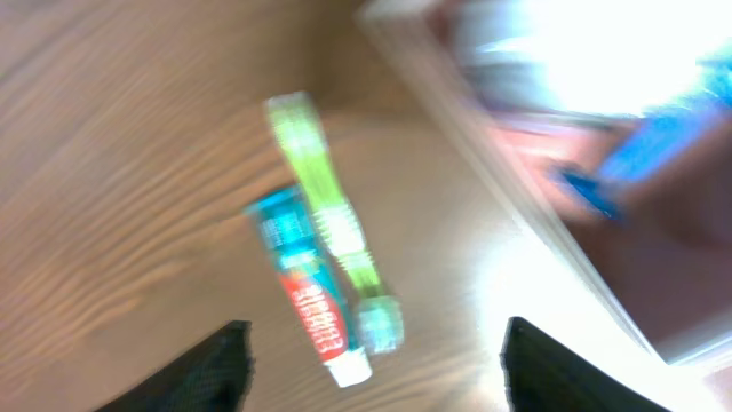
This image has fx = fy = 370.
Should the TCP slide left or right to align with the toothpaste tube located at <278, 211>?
left

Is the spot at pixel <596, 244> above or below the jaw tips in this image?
above

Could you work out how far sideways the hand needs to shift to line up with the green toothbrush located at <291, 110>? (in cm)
left 5.5 cm

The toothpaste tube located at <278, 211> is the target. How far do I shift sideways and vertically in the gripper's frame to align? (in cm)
left 6.4 cm, then down 4.8 cm

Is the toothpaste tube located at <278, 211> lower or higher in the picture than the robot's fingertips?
higher

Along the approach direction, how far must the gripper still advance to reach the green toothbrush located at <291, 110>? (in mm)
196 mm

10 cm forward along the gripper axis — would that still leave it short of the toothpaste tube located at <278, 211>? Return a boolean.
true

